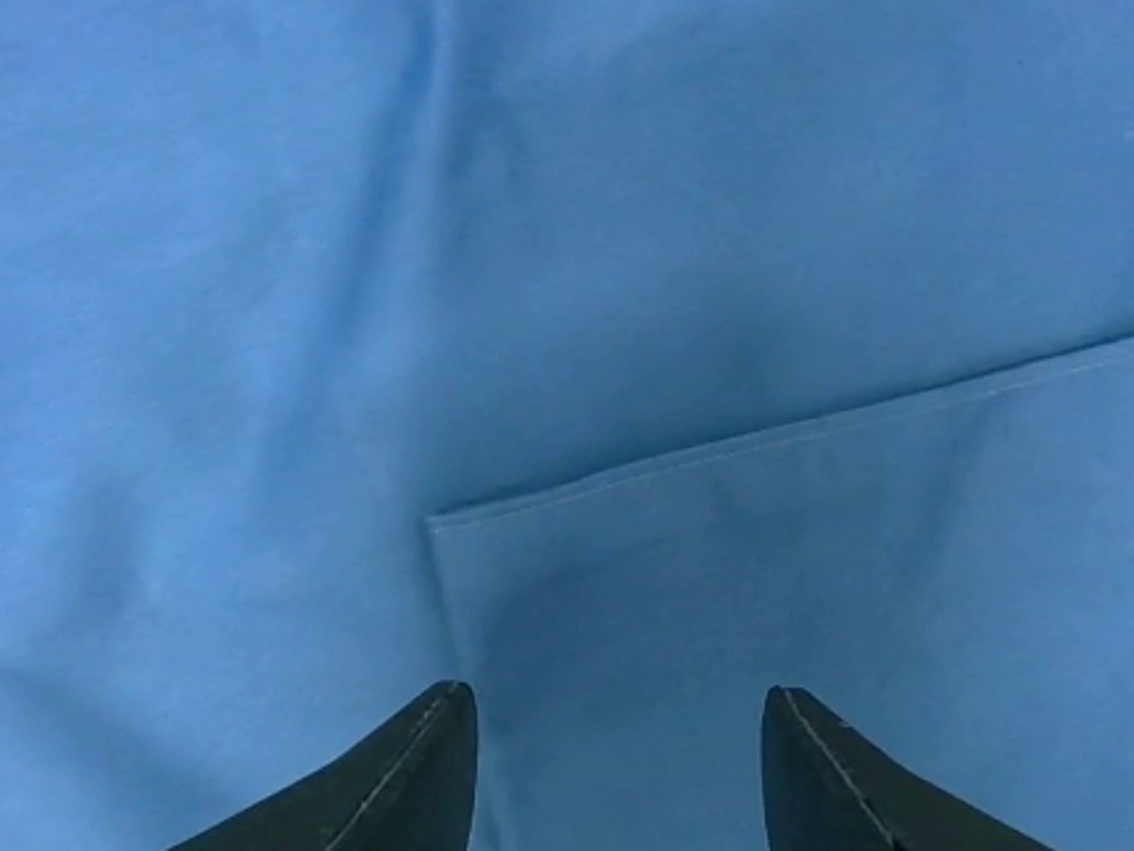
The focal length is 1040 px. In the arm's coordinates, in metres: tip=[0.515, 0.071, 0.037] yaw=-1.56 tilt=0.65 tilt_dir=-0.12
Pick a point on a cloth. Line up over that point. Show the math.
Cloth: at (217, 262)
Where the gripper would land: (585, 639)
Offset right in the image ≈ -0.055 m
Offset up in the image ≈ 0.061 m
Image right, in the arm's axes = (cos(yaw), sin(yaw)) = (cos(-1.56), sin(-1.56)) = (0.011, -1.000)
Image up, in the arm's axes = (-sin(yaw), cos(yaw)) = (1.000, 0.011)
Move = offset right × image right + offset up × image up = -0.055 × (0.011, -1.000) + 0.061 × (1.000, 0.011) = (0.060, 0.056) m
New position = tip + move = (0.515, 0.071) + (0.060, 0.056) = (0.575, 0.127) m
Length of the move = √(0.060² + 0.056²) = 0.082 m
Already lined up (within 0.02 m)? 0.082 ≥ 0.02, so no
